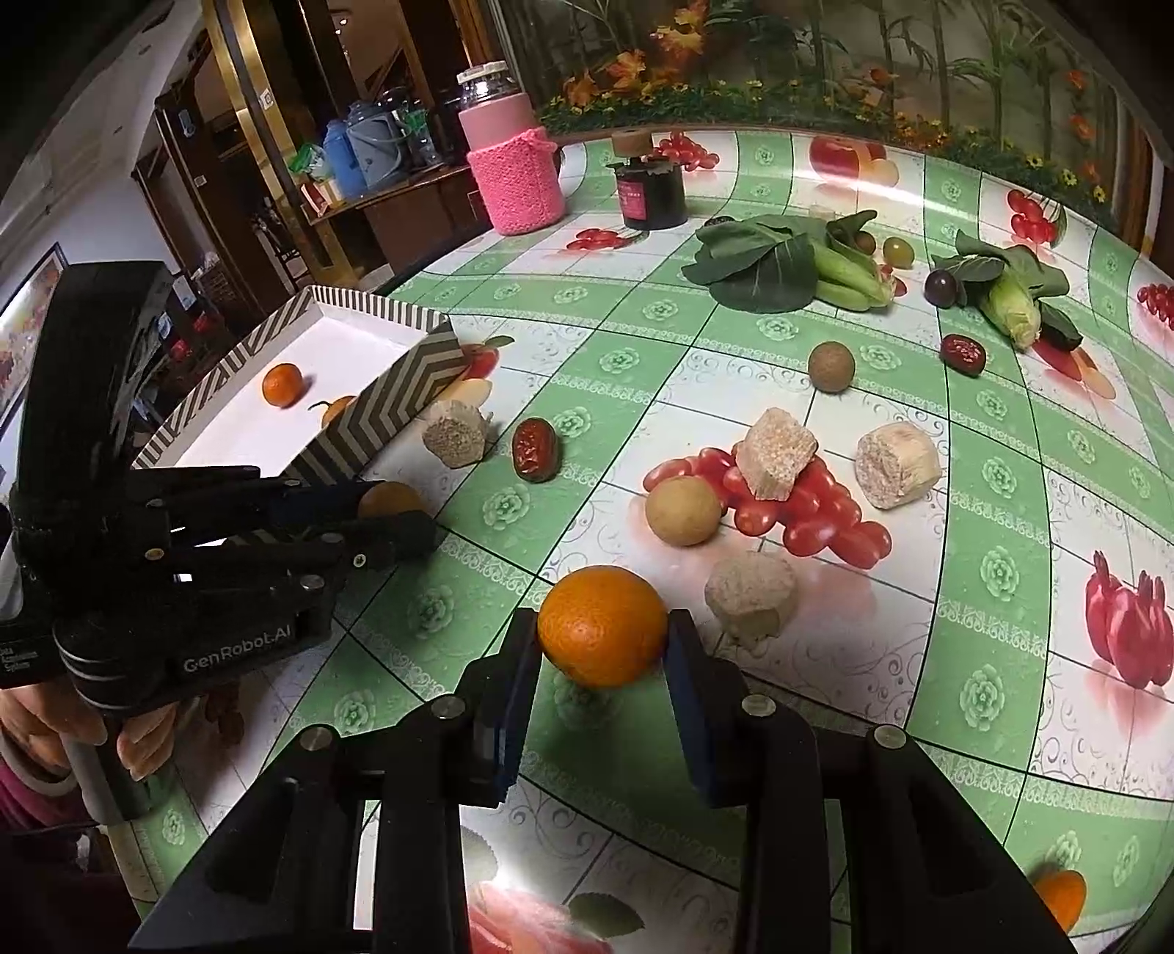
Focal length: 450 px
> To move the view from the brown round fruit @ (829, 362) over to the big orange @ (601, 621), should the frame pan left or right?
left
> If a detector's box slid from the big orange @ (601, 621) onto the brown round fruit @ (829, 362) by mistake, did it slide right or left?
right
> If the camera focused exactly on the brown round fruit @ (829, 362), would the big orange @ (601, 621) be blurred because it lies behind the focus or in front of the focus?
in front of the focus
